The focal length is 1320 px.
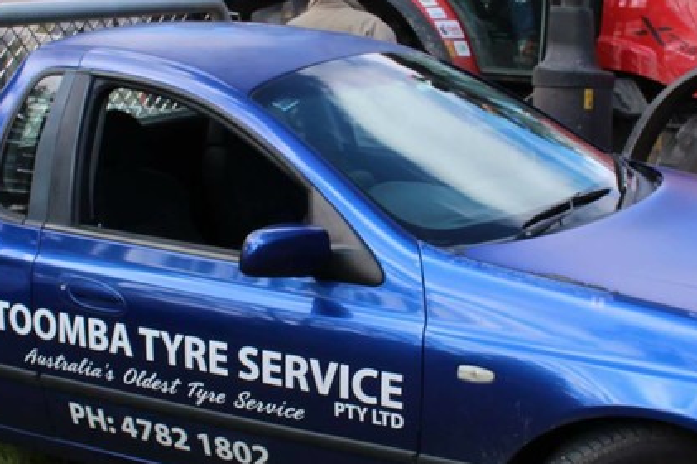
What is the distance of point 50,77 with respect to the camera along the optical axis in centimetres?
433

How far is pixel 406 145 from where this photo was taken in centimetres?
405

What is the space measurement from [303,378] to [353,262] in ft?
1.15

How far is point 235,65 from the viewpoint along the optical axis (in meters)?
4.11

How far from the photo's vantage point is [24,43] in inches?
223

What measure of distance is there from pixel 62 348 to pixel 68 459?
1.80ft

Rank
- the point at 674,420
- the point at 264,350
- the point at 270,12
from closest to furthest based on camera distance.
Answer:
the point at 674,420
the point at 264,350
the point at 270,12

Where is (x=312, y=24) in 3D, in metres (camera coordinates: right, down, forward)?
(-0.18, -1.01, 6.46)

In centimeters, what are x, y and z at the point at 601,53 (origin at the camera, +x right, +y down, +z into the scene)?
(138, -97, 721)

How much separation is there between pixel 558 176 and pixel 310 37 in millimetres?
995

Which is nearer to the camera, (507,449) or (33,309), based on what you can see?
(507,449)

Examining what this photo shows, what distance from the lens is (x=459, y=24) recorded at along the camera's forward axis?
24.3 ft

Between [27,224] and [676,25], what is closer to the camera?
[27,224]

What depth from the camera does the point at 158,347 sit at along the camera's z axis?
3.88 meters

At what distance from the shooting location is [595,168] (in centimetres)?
443

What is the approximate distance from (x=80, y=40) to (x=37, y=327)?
0.99 meters

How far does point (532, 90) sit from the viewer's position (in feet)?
23.7

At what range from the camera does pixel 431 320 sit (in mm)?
3449

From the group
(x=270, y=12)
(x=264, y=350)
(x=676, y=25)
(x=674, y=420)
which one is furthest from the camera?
(x=270, y=12)

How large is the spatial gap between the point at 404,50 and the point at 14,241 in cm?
156

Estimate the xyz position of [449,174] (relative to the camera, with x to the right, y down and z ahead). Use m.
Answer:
(0.30, -0.17, 3.99)

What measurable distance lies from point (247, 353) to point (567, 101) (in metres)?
3.42
